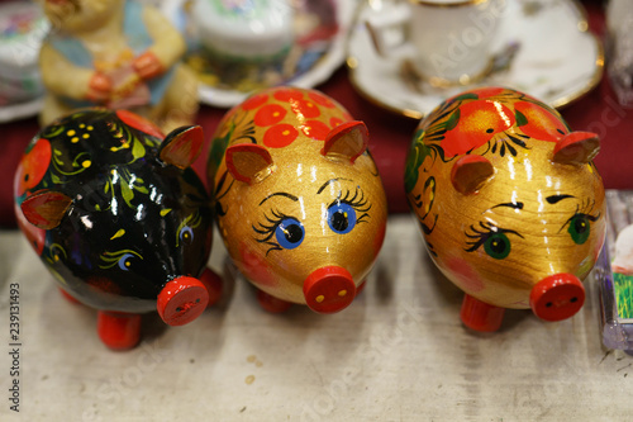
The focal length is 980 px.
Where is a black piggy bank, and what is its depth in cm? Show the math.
Location: (120, 219)
Edge pixels: (65, 118), (176, 323)
Apparent size = √((176 − 65)² + (323 − 118)²) = 233 px
Real size ≈ 10.5 cm
Depth = focal length × real size / apparent size = 980 × 10.5 / 233 = 44.2 cm
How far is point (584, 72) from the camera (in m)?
0.558
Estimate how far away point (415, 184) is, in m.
0.454
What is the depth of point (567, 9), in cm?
60.2
